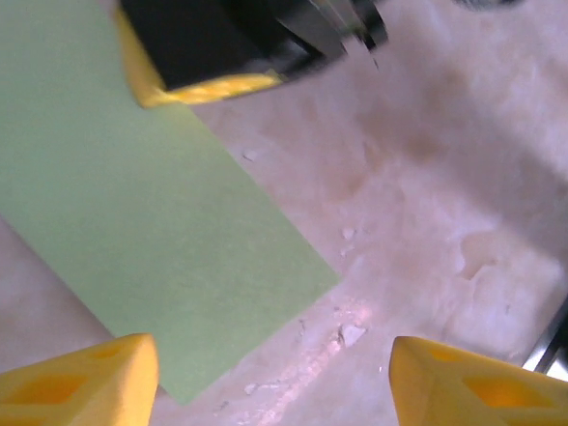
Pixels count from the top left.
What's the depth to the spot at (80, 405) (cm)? 5.9 cm.
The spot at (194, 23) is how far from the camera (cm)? 12.0 cm.
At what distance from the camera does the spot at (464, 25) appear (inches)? 11.8 in.
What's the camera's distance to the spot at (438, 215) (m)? 0.253 m.
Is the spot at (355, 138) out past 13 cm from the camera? Yes.
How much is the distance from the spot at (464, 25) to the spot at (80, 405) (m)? 0.344 m.
